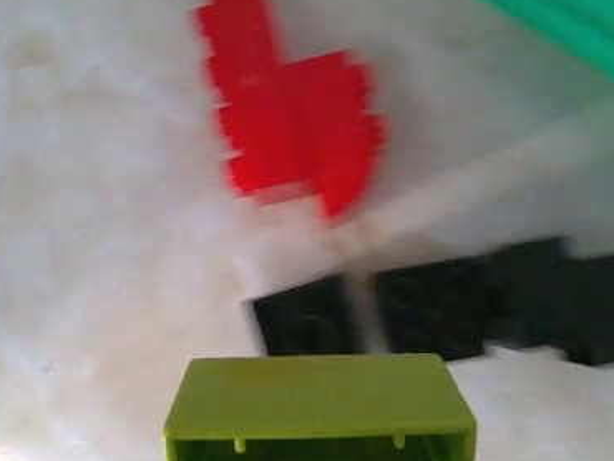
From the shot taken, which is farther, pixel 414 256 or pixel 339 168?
pixel 414 256

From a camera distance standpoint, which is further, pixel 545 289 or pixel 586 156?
pixel 586 156

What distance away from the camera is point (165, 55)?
234 mm

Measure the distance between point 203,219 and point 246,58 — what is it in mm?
57

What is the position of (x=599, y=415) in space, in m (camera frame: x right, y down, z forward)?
(0.097, 0.061, 0.211)

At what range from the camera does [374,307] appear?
0.20 metres

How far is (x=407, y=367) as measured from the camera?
0.261ft

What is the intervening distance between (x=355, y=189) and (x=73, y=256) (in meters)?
0.10

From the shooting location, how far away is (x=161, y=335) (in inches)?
8.73

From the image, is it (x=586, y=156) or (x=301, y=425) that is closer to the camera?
(x=301, y=425)

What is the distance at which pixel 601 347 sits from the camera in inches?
7.22

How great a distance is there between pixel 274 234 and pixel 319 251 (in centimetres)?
1.6

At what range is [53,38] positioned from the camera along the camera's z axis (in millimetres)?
237

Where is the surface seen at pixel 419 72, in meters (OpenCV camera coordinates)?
(0.038, -0.053, 0.228)

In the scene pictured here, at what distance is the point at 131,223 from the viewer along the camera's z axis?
22.7 cm

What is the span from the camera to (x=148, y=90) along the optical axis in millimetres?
233

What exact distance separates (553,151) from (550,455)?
3.99 inches

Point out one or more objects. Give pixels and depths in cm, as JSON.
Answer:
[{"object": "worktop", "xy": [17, 395], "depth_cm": 22.2}]
